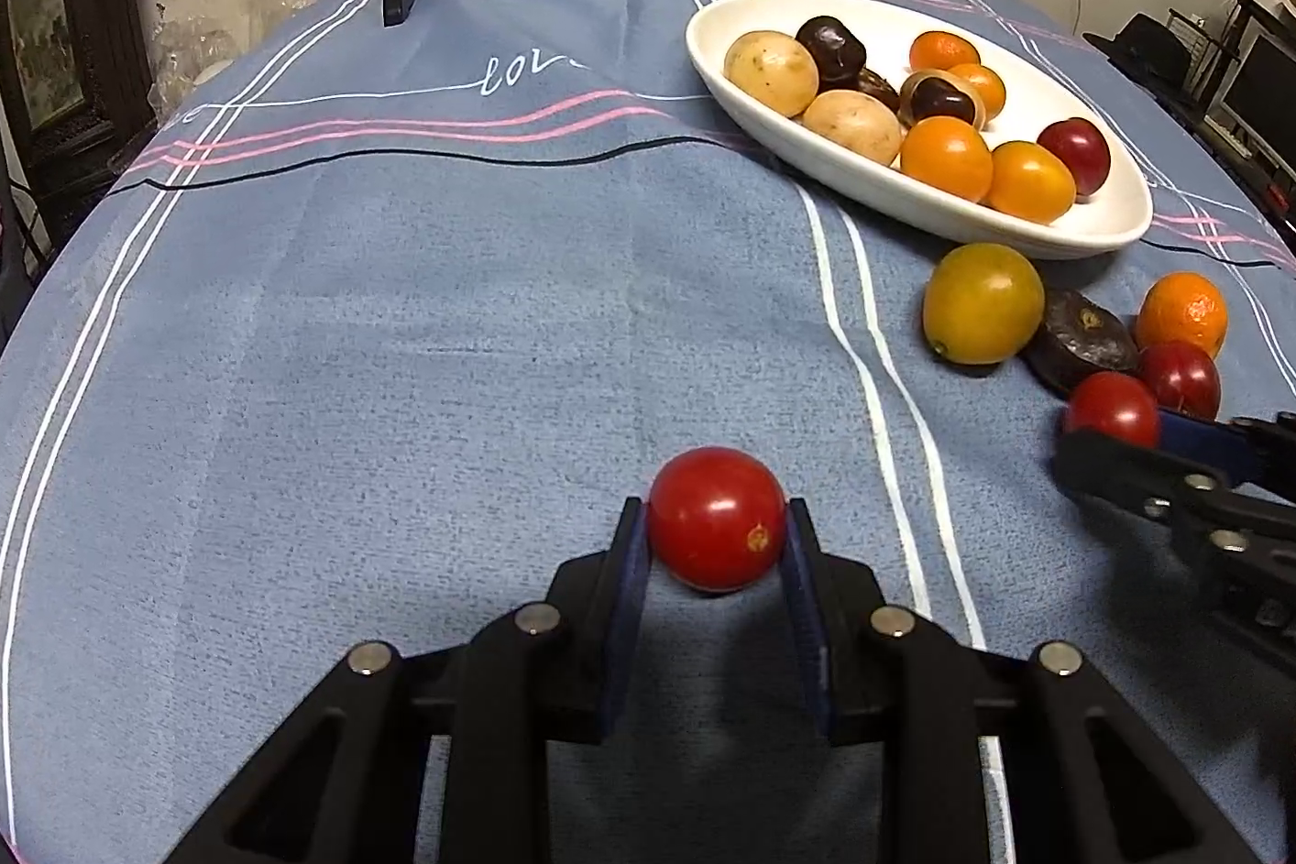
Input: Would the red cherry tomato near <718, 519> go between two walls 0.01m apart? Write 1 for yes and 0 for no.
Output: 0
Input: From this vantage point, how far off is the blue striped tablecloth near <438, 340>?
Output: 0.150m
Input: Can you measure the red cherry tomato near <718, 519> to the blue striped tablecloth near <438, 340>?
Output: 0.099m
